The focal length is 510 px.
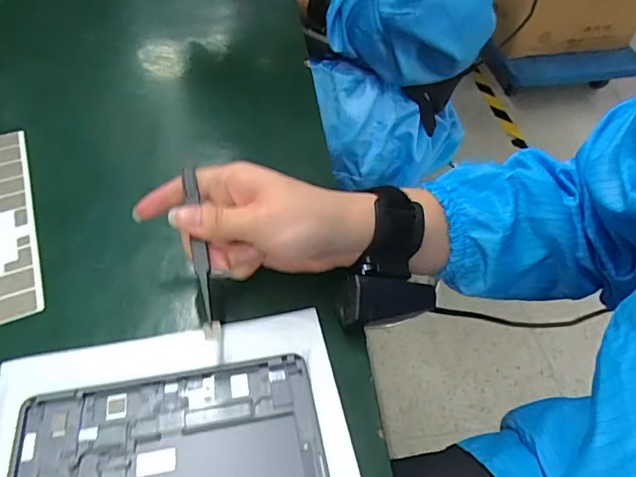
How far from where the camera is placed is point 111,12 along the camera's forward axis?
0.700 metres

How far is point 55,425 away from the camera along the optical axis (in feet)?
0.979

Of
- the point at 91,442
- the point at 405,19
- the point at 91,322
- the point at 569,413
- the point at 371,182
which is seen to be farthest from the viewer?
the point at 371,182

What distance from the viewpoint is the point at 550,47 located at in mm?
1566

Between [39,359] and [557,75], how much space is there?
165.4 cm

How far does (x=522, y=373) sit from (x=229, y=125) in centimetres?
81.7

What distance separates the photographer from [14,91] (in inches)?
20.45

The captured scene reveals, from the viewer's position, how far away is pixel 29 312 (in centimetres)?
35.4

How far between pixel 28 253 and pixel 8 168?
11.0 centimetres

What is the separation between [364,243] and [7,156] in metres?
0.340

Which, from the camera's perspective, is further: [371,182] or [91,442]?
[371,182]

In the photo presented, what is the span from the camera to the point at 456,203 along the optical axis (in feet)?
1.181

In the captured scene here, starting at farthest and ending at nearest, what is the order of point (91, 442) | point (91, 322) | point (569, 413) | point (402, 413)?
point (402, 413)
point (569, 413)
point (91, 322)
point (91, 442)

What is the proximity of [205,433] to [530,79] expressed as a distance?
1.587 m

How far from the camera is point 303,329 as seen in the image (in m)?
0.347

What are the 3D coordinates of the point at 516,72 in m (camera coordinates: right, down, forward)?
(0.608, -0.510, 1.546)

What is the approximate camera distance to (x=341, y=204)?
0.347 m

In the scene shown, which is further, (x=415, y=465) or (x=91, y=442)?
(x=415, y=465)

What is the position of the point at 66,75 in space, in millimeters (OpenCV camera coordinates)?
(-279, -181, 557)

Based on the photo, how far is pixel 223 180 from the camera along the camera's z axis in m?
0.344

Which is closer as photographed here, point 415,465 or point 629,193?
point 629,193

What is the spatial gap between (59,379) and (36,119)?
29.3cm

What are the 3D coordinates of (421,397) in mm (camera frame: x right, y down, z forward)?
(212, 327, 1072)
